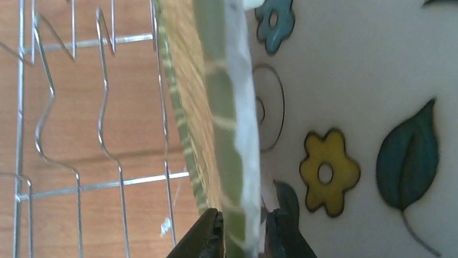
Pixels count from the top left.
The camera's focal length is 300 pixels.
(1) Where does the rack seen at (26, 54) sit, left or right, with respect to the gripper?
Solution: left
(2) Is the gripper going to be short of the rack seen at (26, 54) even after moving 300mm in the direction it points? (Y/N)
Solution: N
